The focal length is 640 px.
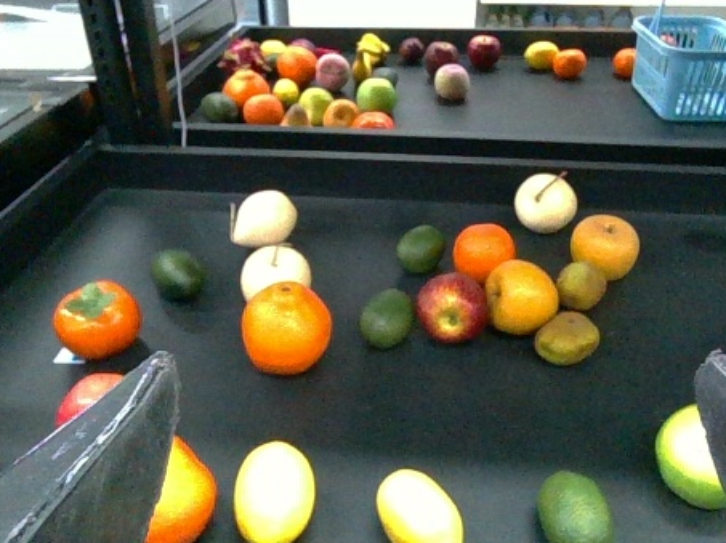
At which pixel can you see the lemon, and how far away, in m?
(274, 495), 0.525 m

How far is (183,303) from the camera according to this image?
82.2 centimetres

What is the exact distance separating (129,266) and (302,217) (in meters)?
0.266

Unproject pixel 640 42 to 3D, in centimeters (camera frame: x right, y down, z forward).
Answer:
(68.7, -56.8, 152.6)

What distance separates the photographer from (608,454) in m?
0.614

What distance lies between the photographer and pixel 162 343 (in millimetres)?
763

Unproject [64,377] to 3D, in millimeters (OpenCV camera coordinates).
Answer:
(-330, 116, 720)

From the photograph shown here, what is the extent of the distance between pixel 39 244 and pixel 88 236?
0.224ft

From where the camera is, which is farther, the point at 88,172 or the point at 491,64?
the point at 491,64

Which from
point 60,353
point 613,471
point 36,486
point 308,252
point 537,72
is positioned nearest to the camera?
point 36,486

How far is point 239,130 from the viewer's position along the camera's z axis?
118.2cm

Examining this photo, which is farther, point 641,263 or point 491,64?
point 491,64

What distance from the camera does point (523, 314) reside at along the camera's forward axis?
2.386 ft

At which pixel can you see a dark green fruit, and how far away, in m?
[572,518], 0.510 m

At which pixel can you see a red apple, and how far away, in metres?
[452,308], 0.728 metres

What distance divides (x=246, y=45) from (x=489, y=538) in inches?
56.45

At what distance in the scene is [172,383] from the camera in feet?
0.334

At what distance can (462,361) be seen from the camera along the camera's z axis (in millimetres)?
722

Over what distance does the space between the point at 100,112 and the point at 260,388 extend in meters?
0.700

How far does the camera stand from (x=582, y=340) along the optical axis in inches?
27.54
